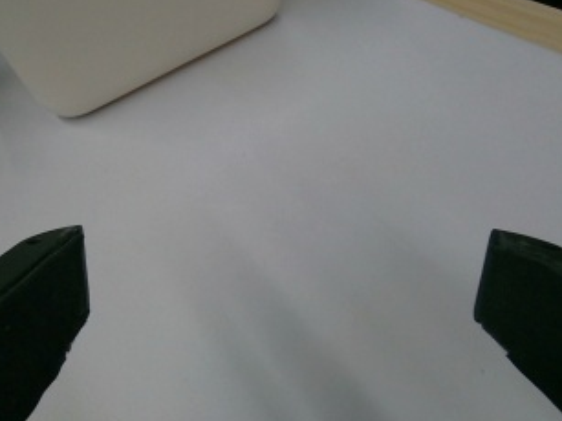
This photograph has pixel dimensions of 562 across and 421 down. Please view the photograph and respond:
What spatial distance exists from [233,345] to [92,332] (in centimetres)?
8.0

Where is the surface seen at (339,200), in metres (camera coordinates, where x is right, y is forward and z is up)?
(0.036, 0.253, 0.006)

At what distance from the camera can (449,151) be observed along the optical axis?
27.3 centimetres

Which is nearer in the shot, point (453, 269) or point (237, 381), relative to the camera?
point (237, 381)

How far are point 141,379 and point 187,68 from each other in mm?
264

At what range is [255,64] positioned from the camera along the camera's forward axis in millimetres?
346

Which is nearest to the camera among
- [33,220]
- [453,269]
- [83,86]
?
[453,269]

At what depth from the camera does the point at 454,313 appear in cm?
20.7

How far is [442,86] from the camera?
31.3cm

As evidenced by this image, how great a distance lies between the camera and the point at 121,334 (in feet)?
0.692

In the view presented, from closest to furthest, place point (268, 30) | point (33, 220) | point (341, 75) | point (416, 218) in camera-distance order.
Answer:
point (416, 218) → point (33, 220) → point (341, 75) → point (268, 30)

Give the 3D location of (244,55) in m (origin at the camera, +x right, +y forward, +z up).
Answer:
(-0.033, 0.354, 0.139)

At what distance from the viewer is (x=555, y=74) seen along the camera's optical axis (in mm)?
315

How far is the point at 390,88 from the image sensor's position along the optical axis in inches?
12.43

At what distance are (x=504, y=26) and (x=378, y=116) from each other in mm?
197

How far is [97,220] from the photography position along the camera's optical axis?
257 millimetres

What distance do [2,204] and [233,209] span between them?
174 mm

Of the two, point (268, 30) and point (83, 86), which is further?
point (268, 30)

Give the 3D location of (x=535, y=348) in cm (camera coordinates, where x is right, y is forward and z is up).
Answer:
(4.8, 8.1, -2.6)

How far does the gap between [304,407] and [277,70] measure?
0.260 meters

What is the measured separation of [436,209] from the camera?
0.245m

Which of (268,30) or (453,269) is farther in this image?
(268,30)

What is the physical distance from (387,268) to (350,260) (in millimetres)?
20
